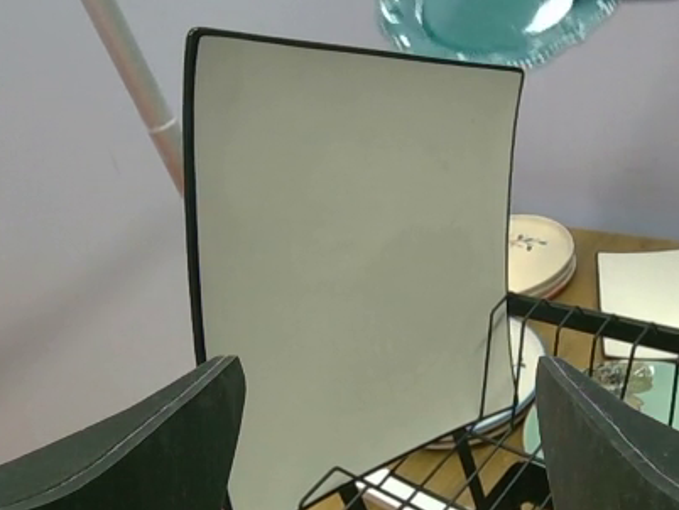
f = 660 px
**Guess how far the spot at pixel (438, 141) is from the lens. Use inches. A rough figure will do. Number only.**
14

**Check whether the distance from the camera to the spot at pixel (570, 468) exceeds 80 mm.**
yes

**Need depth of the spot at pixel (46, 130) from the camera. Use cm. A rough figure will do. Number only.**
63

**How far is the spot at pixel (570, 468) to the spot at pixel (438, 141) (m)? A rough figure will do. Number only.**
0.26

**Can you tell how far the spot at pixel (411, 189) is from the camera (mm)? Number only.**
341

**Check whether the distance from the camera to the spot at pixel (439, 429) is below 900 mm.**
yes

